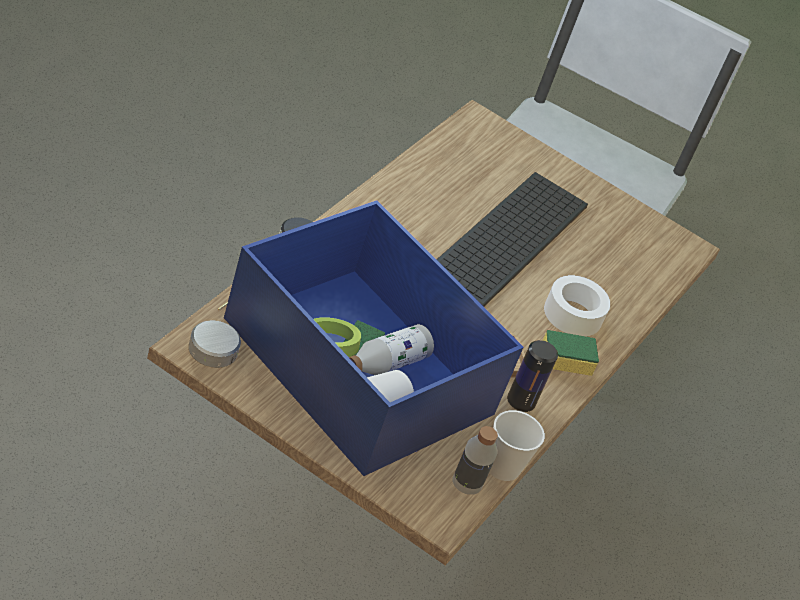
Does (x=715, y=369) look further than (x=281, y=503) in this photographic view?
Yes

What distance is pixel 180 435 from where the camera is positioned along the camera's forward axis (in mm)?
3610

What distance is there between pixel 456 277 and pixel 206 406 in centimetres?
83.2

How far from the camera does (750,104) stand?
16.948 feet

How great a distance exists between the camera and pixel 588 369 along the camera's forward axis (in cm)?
302.3

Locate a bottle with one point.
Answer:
(394, 350)

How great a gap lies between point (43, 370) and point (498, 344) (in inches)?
49.27

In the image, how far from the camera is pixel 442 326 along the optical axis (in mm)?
2927

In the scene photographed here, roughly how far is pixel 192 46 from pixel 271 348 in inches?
79.55

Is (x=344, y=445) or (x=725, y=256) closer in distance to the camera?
(x=344, y=445)

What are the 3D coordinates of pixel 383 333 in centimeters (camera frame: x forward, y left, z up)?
(292.9, 2.9, -5.9)

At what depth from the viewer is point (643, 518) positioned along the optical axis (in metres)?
3.782

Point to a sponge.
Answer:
(574, 352)

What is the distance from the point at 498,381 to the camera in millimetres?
2817

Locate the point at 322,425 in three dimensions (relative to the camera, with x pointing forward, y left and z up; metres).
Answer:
(2.769, 0.128, -0.208)

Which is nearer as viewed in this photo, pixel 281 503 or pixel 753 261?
pixel 281 503

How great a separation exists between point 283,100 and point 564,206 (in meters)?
1.423

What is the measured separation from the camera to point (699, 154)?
16.063ft

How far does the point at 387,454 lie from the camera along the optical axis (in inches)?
107.27
